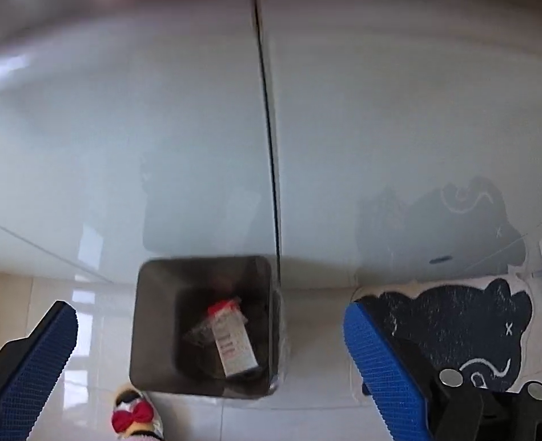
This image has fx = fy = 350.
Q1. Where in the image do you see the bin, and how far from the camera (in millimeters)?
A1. (150,338), 475 mm

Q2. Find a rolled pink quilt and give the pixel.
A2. Not in this picture

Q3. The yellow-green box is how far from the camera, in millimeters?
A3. Not in frame

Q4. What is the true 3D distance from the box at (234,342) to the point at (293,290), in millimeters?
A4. 347 mm

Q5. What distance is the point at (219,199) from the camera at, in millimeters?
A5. 308 mm

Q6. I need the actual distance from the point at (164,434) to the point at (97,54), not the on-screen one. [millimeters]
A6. 854 mm

